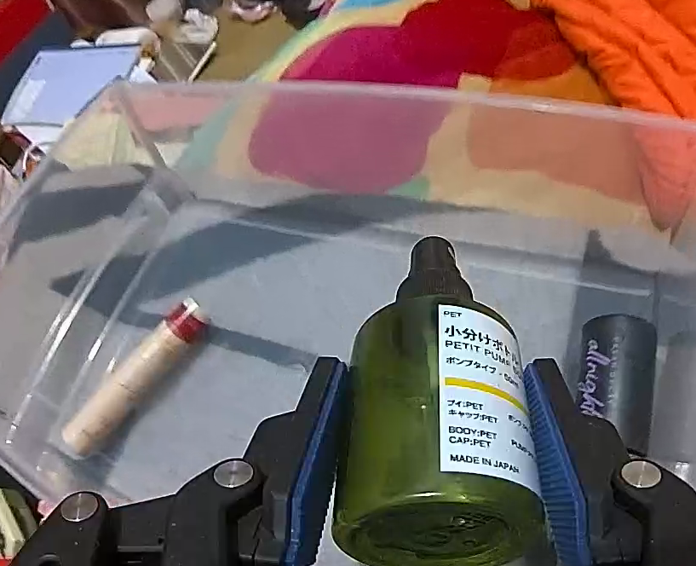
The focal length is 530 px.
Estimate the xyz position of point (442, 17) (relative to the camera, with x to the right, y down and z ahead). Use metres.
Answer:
(0.077, -0.230, 0.411)

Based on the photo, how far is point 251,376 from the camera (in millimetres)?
205

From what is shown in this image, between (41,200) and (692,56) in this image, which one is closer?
(41,200)

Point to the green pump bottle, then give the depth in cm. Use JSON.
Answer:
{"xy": [438, 439], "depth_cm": 9.1}

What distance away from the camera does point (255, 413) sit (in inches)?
7.69

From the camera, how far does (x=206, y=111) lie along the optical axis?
0.688ft

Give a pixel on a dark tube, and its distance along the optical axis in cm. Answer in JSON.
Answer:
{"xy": [612, 371], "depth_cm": 14.1}

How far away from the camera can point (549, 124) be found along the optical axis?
0.486 ft

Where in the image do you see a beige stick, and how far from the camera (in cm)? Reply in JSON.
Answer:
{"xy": [135, 379], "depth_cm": 20.0}

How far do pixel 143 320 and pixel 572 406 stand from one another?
0.201m

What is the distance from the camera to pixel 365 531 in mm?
91

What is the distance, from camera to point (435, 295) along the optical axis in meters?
0.119

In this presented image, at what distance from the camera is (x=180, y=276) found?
9.66 inches

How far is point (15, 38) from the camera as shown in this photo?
0.842 m

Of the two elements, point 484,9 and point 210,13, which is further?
point 210,13

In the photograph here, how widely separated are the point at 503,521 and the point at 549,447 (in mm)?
16

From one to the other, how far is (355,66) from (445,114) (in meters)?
0.266

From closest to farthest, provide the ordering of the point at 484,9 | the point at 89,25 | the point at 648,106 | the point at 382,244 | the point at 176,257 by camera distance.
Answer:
the point at 382,244 < the point at 176,257 < the point at 648,106 < the point at 484,9 < the point at 89,25

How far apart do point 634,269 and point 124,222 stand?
23.6 centimetres

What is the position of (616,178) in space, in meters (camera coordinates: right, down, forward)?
(0.086, -0.033, 0.153)
